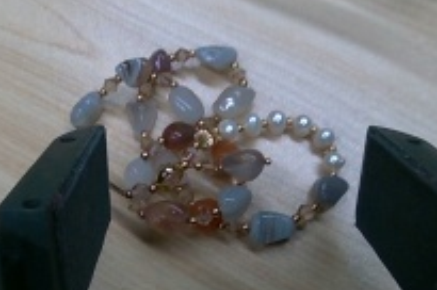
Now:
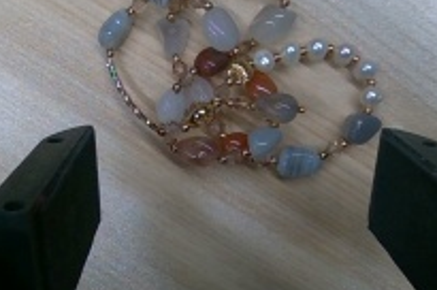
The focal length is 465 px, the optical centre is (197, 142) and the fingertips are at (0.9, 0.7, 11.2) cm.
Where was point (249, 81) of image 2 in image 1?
[215, 146]
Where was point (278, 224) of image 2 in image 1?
out of view
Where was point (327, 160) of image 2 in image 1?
[300, 228]
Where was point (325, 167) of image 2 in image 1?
[298, 236]
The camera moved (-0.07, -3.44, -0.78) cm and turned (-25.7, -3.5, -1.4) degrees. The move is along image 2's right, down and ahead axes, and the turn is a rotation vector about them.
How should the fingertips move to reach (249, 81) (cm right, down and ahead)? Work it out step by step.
Match in image 1: (215, 146)
Lens distortion: small
Corrected for the turn = (215, 146) rotated by (25.7, 3.5, 1.4) degrees = (250, -77)
Shift in y = -77 - 81 = -158 px
Pixels from centre = -77 - 142 = -219 px
Depth = (focal length * move down - pixels from centre * move ahead) / shift = (465 * (-3.44) - (-219) * (-0.78)) / (-158) = (-1599.6 - 170.82) / (-158) = -1770.42 / (-158) = 11.2 cm
Right of the camera = (x - centre x) * depth / focal length = (249 - 197) * 11.2 / 465 = 1.3 cm
Down from the camera = (y - centre y) * depth / focal length = (81 - 142) * 11.2 / 465 = -1.5 cm
Offset = (right, down, depth) - fingertips = (1.3, -1.5, 11.2) - (0.9, 0.7, 11.2) = (0.4, -2.2, 0.0) cm
If I closed now, would that point be between the fingertips? no
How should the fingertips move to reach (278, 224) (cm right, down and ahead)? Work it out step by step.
Match in image 1: out of view, so can't triangulate
Estimated depth ≈ 12.3 cm
Right of the camera = (x - centre x) * depth / focal length = (278 - 197) * 12.3 / 465 = 2.1 cm
Down from the camera = (y - centre y) * depth / focal length = (224 - 142) * 12.3 / 465 = 2.2 cm
Offset = (right, down, depth) - fingertips = (2.1, 2.2, 12.3) - (0.9, 0.7, 11.2) = (1.2, 1.5, 1.1) cm
If I closed now, would that point be between the fingertips? maybe
